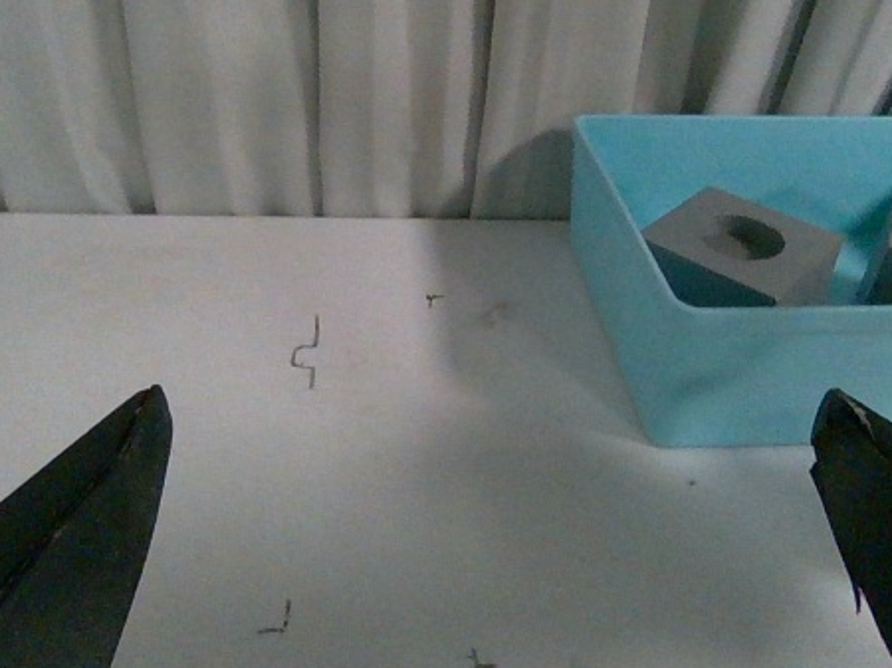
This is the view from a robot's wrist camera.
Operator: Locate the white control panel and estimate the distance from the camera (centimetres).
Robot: not found
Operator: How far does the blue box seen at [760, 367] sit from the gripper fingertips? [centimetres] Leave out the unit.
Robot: 34.7
